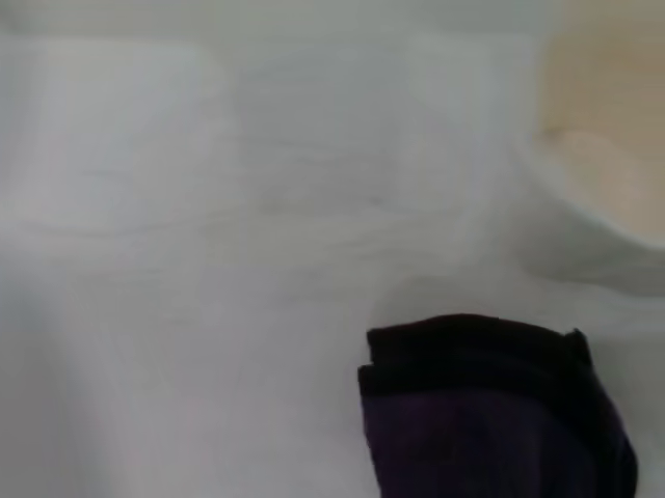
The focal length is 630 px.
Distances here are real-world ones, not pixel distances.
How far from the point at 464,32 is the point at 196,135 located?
0.137 metres

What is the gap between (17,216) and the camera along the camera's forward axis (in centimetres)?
29.5

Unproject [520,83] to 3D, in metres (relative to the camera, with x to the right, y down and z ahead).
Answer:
(0.084, -0.078, 0.295)

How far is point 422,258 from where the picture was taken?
0.911ft

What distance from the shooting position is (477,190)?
0.282 m

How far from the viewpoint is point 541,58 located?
298 millimetres

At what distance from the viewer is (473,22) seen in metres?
0.304

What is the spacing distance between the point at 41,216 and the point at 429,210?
0.179 m

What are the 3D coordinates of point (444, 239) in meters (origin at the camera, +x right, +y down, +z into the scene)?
(0.046, -0.005, 0.279)

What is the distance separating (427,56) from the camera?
0.301 meters

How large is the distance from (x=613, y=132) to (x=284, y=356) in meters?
0.179

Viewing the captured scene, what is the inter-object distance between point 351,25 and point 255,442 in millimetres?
199

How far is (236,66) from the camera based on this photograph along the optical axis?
305 mm

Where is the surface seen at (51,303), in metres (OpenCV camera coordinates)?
(-0.129, 0.024, 0.284)

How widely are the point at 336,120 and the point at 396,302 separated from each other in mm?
90

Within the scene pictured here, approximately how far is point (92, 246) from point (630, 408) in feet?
0.785

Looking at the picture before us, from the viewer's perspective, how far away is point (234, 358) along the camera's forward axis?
273 millimetres

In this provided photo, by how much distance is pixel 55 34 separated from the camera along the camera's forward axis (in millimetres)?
316
